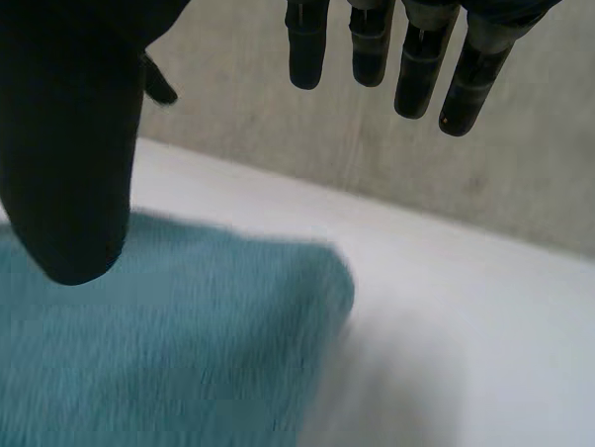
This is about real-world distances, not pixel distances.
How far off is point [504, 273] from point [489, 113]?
236 millimeters.
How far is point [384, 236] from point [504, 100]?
260 millimeters.
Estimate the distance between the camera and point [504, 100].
559 millimeters.
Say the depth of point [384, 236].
572 millimeters.
